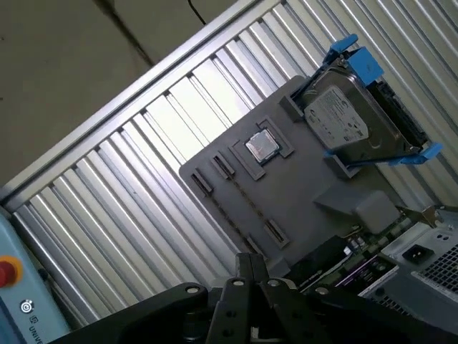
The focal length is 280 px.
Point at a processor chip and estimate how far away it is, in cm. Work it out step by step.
Location: (261, 145)
Edges: (254, 134), (271, 157)
Span in pixels = sqrt((271 - 254)^2 + (157 - 134)^2) = 29 px
Physical span ≈ 3.6 cm
Depth = focal length * physical span / span in pixels = 280 * 3.6 / 29 = 34.8 cm
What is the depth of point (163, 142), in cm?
37.8
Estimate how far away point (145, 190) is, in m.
0.377
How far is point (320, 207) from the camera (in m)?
0.370
